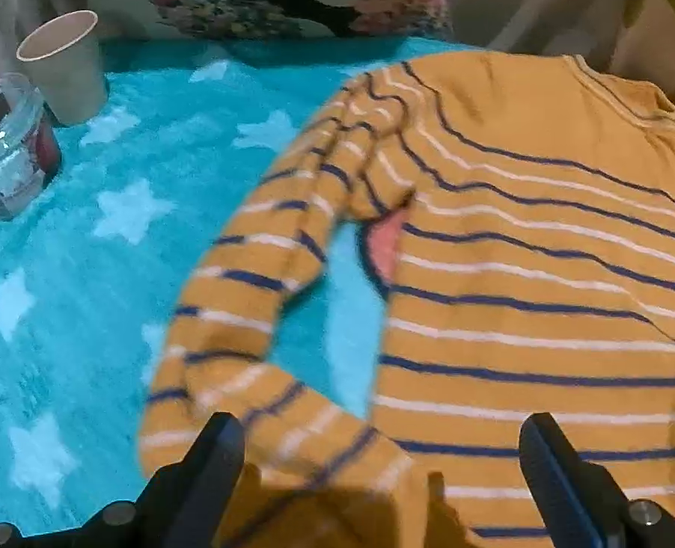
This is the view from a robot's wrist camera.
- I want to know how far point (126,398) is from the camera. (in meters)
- 0.225 m
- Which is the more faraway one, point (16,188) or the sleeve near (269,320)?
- point (16,188)
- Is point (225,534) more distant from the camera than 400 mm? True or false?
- false
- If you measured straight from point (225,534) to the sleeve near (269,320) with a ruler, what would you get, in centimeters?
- 10.2 cm
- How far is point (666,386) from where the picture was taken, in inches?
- 7.7 in
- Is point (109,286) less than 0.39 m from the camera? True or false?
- true
